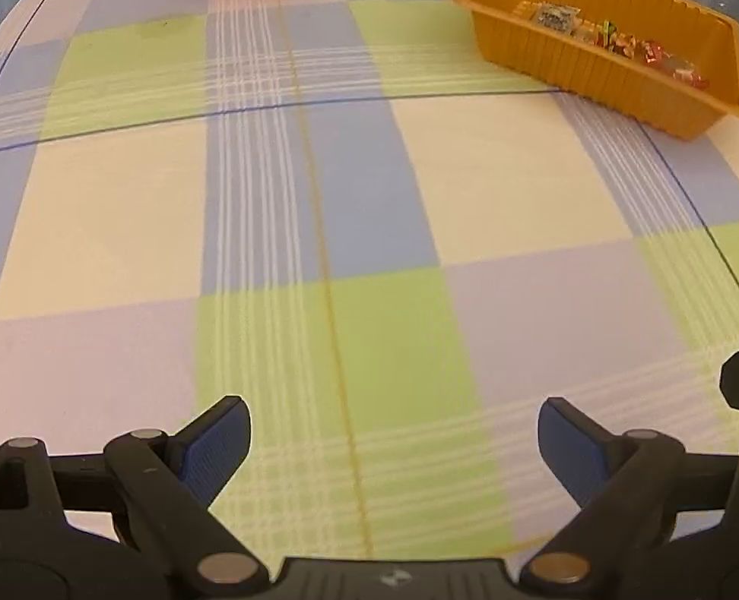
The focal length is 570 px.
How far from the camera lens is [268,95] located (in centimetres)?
44.3

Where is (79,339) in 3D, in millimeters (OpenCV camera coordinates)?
(-174, 26, 310)

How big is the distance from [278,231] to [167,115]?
0.528 ft

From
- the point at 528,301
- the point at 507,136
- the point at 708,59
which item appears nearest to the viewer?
the point at 528,301

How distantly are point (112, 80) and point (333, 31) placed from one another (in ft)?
0.706

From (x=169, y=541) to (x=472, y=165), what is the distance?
0.380 meters

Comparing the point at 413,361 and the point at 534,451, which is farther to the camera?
the point at 413,361

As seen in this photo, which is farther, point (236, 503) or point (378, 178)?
point (378, 178)

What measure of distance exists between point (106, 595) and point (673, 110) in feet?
1.640

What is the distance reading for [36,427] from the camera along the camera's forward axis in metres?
0.276

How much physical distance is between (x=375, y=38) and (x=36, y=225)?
1.131 ft

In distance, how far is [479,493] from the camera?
27.3 centimetres

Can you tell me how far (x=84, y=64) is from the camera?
0.466 metres

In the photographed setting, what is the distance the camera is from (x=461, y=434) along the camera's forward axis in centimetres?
29.1

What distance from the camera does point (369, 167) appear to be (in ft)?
1.312

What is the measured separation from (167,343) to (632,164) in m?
0.373

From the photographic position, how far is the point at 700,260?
36.6 cm

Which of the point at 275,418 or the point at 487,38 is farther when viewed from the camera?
the point at 487,38

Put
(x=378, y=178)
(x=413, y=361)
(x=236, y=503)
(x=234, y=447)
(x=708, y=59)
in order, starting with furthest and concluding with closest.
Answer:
(x=708, y=59), (x=378, y=178), (x=413, y=361), (x=236, y=503), (x=234, y=447)

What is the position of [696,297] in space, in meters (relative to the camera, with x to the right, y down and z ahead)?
(0.225, 0.001, 0.347)

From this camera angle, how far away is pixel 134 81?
17.66 inches

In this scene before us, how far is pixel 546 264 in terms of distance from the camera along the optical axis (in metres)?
0.358

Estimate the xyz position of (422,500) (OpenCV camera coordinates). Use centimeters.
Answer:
(2.5, 10.0, 27.0)
